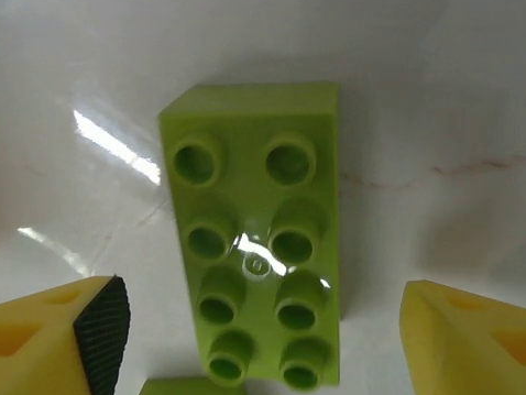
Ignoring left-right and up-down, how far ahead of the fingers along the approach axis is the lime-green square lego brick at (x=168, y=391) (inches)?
0.5 inches
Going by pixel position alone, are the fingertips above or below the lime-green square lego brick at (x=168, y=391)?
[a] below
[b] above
[b]
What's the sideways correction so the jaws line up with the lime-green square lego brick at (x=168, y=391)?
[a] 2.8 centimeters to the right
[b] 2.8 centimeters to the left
[b]
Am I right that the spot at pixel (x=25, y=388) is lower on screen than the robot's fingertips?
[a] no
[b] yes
[b]
